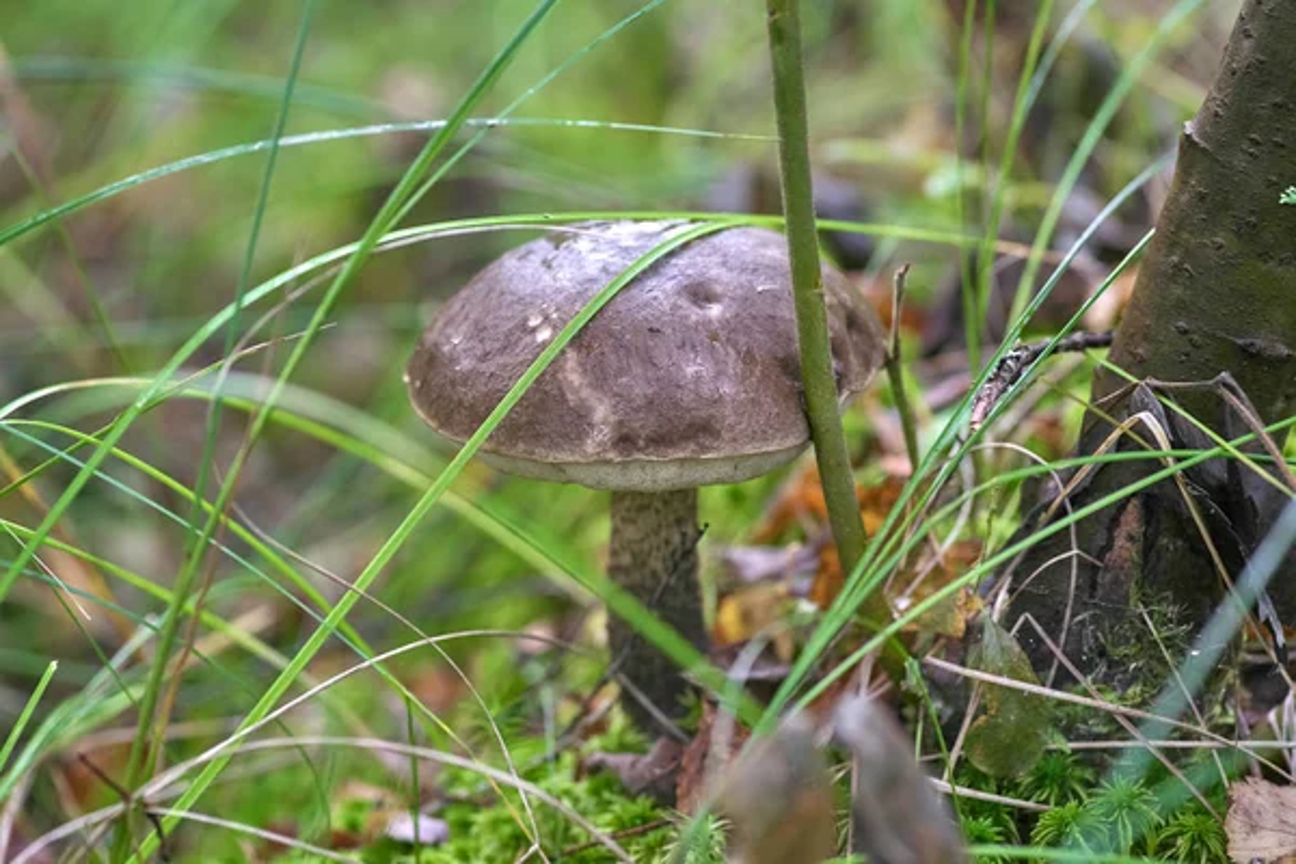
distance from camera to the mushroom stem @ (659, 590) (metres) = 0.387
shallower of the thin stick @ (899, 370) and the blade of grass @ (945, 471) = blade of grass
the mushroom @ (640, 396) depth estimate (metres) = 0.316
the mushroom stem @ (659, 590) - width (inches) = 0.9
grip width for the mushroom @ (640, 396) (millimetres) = 92
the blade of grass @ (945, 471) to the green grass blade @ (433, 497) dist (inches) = 3.7
